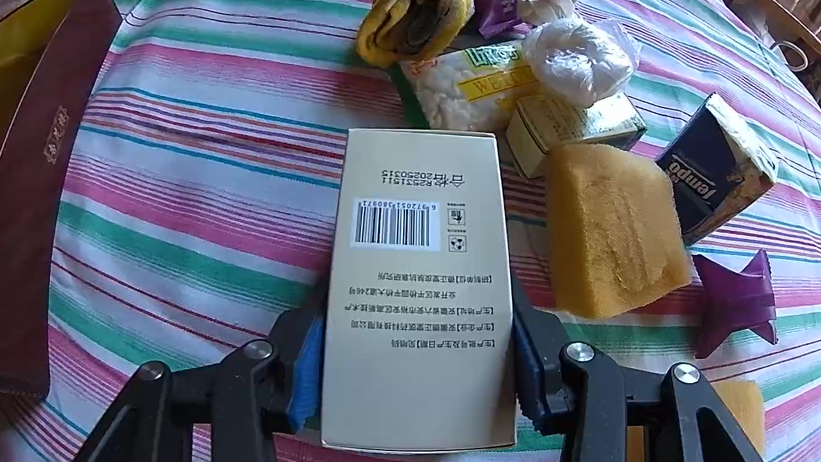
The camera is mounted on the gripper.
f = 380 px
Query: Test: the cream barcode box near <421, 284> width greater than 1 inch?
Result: yep
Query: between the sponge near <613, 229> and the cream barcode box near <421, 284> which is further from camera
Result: the sponge
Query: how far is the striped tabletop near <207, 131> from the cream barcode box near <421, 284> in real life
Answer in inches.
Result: 5.5 inches
